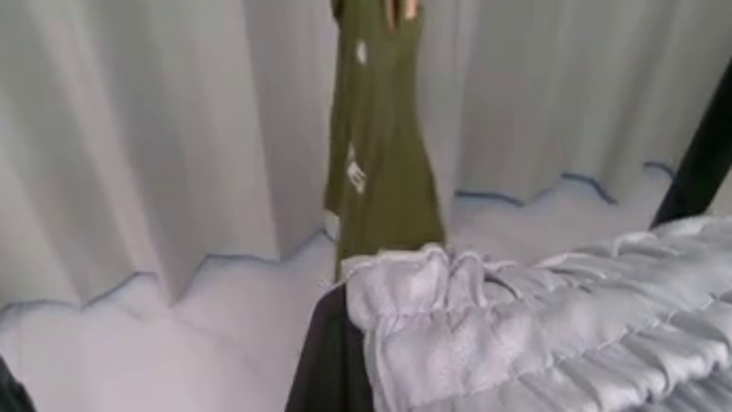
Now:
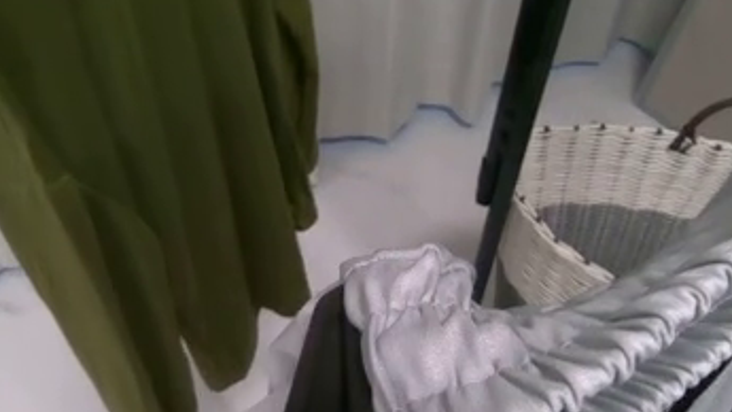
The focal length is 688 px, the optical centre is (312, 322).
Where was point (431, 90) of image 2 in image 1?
[579, 161]
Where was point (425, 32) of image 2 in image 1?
[582, 102]
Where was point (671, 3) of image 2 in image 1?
out of view
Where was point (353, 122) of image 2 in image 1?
[491, 180]
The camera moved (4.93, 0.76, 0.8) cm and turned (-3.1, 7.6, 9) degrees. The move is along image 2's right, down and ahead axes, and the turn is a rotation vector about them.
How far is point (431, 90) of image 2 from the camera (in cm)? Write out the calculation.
In image 1: (579, 161)
Lens distortion: small
Without the rotation = (579, 161) rotated by (3.1, -7.6, -9) degrees = (452, 96)
Parallax in x = 452 - 431 = 21 px
Pixels from centre = 452 - 312 = 140 px
Depth = (focal length * move right - pixels from centre * move ahead) / parallax = (688 * 4.93 - 140 * 0.8) / 21 = (3391.84 - 112) / 21 = 3279.84 / 21 = 156.2 cm
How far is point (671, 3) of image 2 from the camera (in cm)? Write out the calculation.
In image 1: out of view, so can't triangulate
Depth by eye ~ 165.8 cm
